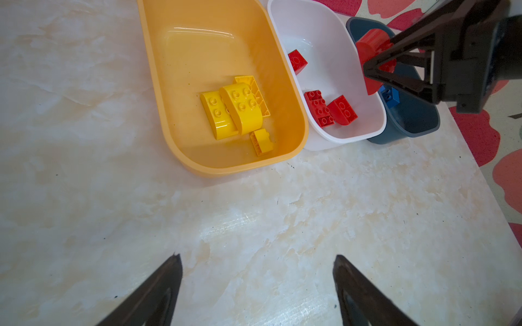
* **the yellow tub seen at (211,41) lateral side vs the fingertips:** left
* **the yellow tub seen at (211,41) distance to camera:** 28.9 cm
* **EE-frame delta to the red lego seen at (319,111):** right: 10.8 cm, then up: 1.8 cm, then forward: 24.2 cm
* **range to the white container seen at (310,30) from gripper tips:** 40.3 cm
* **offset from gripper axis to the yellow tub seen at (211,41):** left: 6.9 cm, then up: 11.4 cm
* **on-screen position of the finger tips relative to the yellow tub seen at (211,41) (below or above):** below
